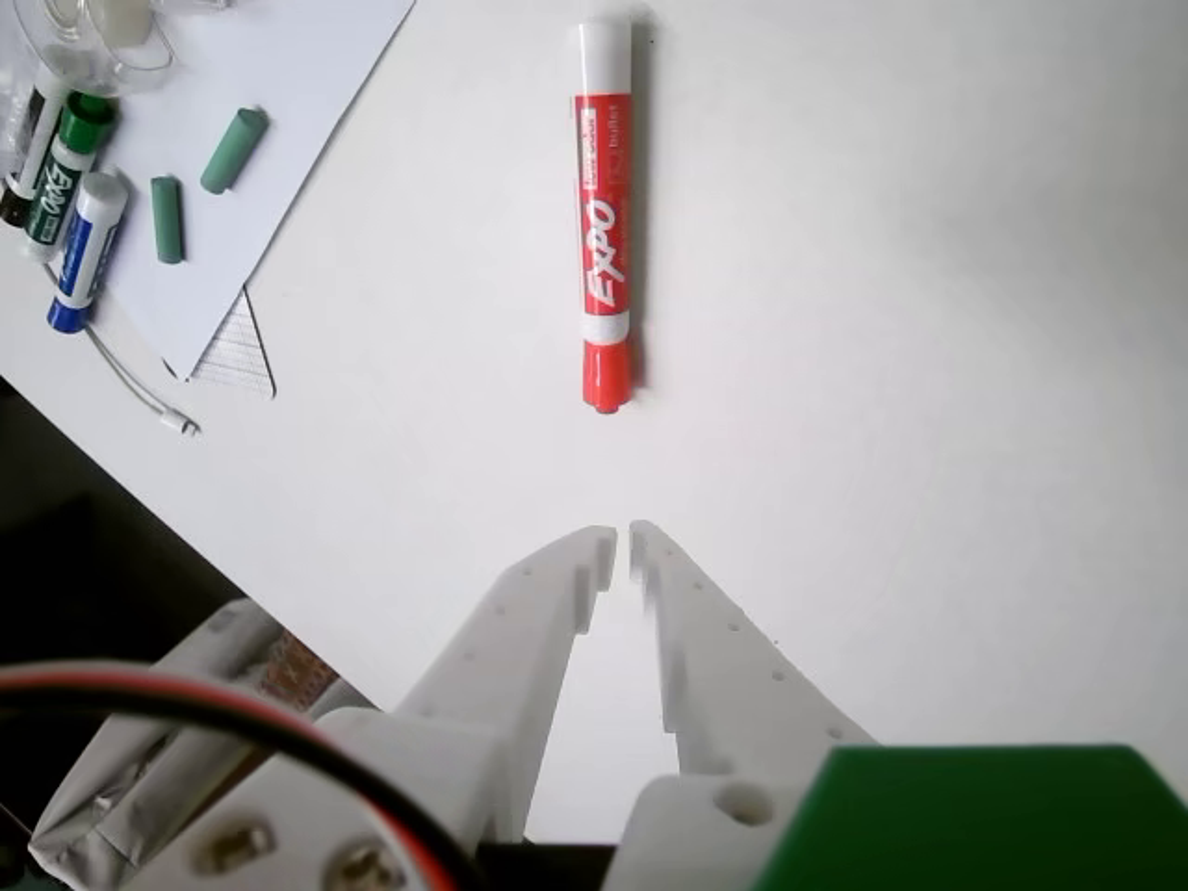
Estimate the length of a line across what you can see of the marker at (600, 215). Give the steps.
Actual size ≈ 1.4 cm
Opposite edges: (580, 215), (628, 215)
Size in pixels = 628 - 580 = 48 px
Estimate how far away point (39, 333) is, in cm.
36.1
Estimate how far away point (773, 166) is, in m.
0.177
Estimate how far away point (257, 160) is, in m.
0.243
